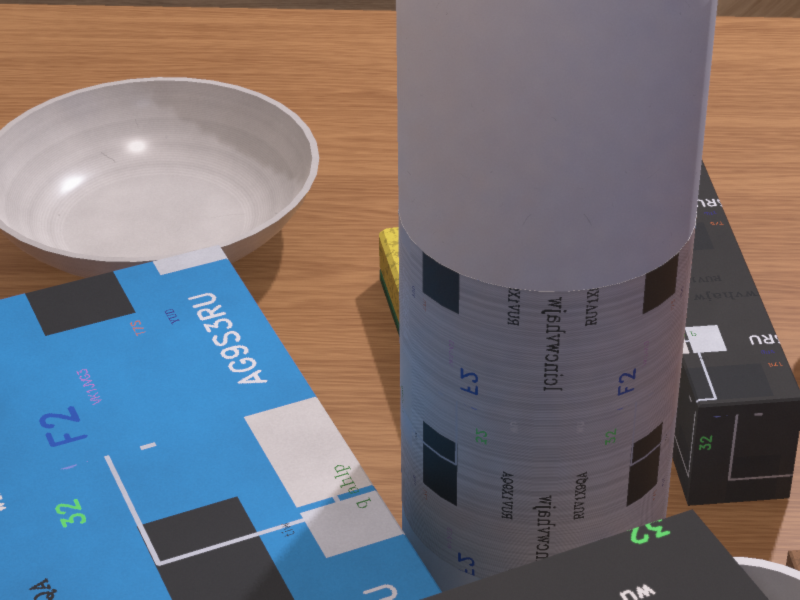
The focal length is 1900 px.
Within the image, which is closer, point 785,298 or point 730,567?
point 730,567

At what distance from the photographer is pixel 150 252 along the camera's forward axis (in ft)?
2.652

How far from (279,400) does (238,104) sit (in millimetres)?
257

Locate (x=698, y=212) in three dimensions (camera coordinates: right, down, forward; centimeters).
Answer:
(11.8, -3.5, 75.2)

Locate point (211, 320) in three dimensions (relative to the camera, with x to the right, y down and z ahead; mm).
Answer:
(-66, 7, 669)

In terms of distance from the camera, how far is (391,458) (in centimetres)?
70.6

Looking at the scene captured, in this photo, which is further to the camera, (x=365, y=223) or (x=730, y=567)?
(x=365, y=223)

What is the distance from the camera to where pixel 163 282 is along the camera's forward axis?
2.255 ft

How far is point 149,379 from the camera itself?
0.642 metres

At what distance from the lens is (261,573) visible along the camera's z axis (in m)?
0.568

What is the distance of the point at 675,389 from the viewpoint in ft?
1.912

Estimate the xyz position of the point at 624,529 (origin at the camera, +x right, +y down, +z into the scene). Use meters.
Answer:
(0.070, 0.071, 0.592)

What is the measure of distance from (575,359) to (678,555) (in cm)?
13.0

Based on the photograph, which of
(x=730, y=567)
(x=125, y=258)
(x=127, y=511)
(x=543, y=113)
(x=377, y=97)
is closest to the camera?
(x=730, y=567)

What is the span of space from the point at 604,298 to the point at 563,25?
87mm

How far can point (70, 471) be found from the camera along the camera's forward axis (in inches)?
23.83

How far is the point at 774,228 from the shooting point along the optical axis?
0.826 m

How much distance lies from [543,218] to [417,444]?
10.8cm

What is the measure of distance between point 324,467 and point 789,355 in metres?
0.234

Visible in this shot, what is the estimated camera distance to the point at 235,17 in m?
0.986

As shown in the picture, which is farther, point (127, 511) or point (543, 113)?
point (127, 511)

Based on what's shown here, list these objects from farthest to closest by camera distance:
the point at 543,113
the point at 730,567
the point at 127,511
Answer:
the point at 127,511 → the point at 543,113 → the point at 730,567

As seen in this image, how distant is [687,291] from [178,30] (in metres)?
0.476
